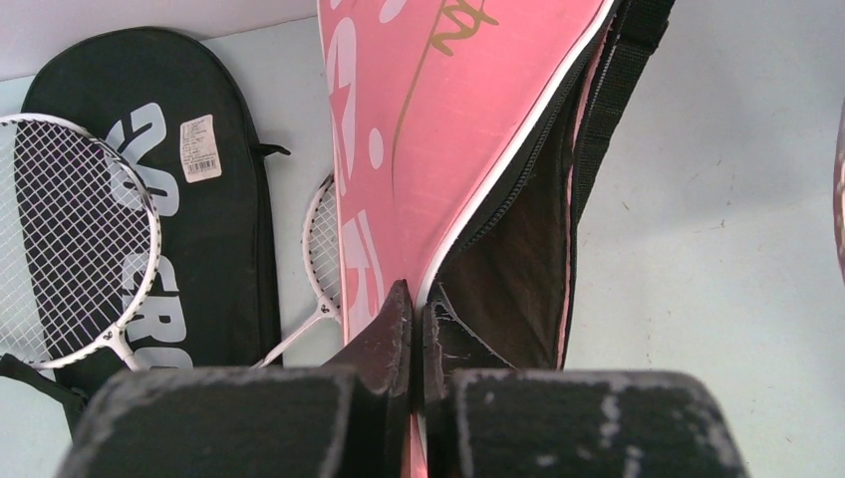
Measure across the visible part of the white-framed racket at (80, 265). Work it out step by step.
Real size ~ 21.4 cm
Edge pixels: (80, 126), (80, 358)
Apparent size = 358 - 126 = 232 px
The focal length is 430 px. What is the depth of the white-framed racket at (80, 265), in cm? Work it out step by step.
Depth = focal length * real size / apparent size = 430 * 21.4 / 232 = 39.7 cm
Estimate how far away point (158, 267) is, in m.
0.378
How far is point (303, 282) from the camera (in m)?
0.384
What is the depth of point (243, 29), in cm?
44.2
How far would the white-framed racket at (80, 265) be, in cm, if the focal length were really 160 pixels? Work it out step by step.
Depth = focal length * real size / apparent size = 160 * 21.4 / 232 = 14.8 cm
